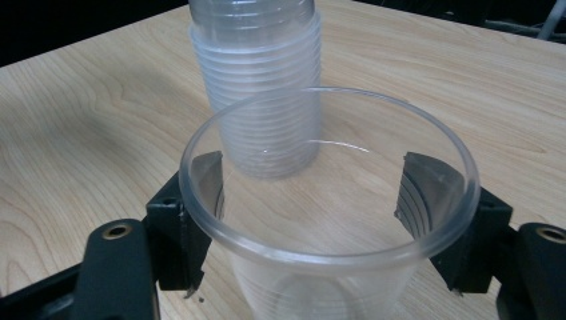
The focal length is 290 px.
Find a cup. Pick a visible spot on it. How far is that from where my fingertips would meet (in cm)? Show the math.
Where the fingertips would meet: at (305, 176), depth ~ 11.2 cm
Cup: at (323, 230), depth ~ 16.7 cm
Ahead = object depth - fingertip depth = 16.7 - 11.2 = 5.5 cm
Right of the fingertips ~ 1.5 cm
Down from the fingertips ~ 3.4 cm
Total distance = sqrt(ahead**2 + right**2 + down**2) = sqrt(5.5**2 + 1.5**2 + 3.4**2) = 6.6 cm
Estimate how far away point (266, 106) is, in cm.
12.4
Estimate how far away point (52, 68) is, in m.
0.35
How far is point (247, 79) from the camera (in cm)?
14.1
